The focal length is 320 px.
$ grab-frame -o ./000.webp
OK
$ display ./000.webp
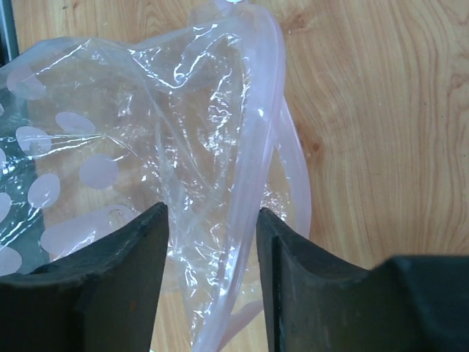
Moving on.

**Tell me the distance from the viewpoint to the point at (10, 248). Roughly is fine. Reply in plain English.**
The point at (10, 248) lies at roughly 317 millimetres from the camera.

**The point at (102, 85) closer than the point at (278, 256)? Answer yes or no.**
no

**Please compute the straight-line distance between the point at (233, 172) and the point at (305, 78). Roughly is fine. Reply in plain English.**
The Euclidean distance from the point at (233, 172) to the point at (305, 78) measures 86 millimetres.

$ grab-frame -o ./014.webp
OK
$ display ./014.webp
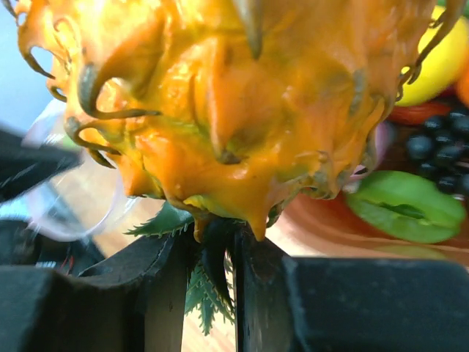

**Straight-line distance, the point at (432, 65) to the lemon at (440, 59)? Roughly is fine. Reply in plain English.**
The Euclidean distance from the point at (432, 65) to the lemon at (440, 59) measures 6 millimetres.

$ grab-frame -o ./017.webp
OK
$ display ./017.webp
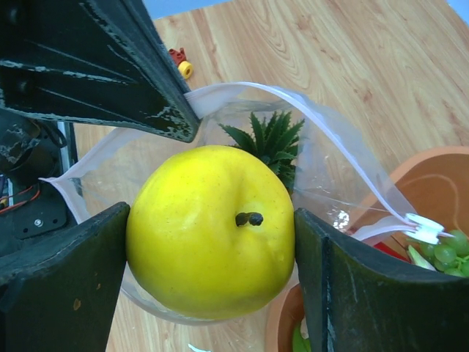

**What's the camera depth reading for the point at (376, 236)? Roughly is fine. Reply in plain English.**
Seen from the camera, the point at (376, 236) lies at a depth of 144 millimetres.

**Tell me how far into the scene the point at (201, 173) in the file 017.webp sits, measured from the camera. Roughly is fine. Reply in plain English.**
The distance between the lens and the point at (201, 173) in the file 017.webp is 122 millimetres.

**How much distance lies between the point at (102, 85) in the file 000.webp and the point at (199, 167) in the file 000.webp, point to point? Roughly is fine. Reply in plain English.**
The point at (102, 85) in the file 000.webp and the point at (199, 167) in the file 000.webp are 125 millimetres apart.

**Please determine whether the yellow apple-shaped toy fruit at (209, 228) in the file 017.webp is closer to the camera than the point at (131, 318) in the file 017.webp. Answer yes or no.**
yes

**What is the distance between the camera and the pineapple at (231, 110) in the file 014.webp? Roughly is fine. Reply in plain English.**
The pineapple at (231, 110) in the file 014.webp lies at roughly 69 millimetres from the camera.

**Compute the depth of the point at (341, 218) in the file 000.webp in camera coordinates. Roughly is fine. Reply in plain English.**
Along the camera's viewing axis, the point at (341, 218) in the file 000.webp is 219 millimetres out.

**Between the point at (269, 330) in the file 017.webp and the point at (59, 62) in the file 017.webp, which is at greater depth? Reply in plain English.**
From the camera's viewpoint, the farther of the point at (269, 330) in the file 017.webp and the point at (59, 62) in the file 017.webp is the point at (269, 330) in the file 017.webp.

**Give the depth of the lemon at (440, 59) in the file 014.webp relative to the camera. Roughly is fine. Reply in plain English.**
Measured from the camera, the lemon at (440, 59) in the file 014.webp is 231 millimetres away.

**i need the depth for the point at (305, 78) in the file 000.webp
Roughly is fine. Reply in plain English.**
Looking through the camera, the point at (305, 78) in the file 000.webp is about 228 millimetres away.

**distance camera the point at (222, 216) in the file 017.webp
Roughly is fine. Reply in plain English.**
The estimated depth of the point at (222, 216) in the file 017.webp from the camera is 117 millimetres.

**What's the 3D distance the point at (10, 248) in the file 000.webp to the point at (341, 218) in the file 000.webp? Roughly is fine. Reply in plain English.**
The Euclidean distance from the point at (10, 248) in the file 000.webp to the point at (341, 218) in the file 000.webp measures 326 millimetres.

